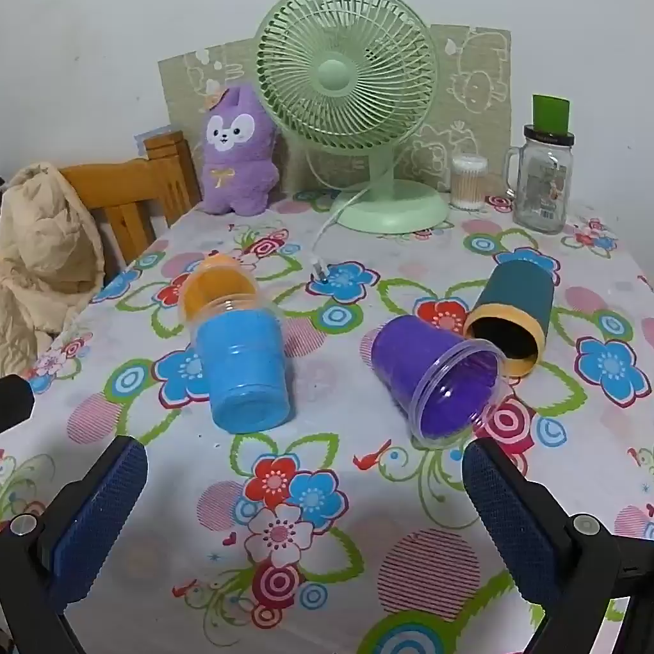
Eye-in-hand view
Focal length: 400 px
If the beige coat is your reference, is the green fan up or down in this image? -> Up
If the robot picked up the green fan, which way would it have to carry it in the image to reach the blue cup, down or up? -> Down
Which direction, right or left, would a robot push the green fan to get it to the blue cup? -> Left
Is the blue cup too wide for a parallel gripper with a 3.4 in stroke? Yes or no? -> No
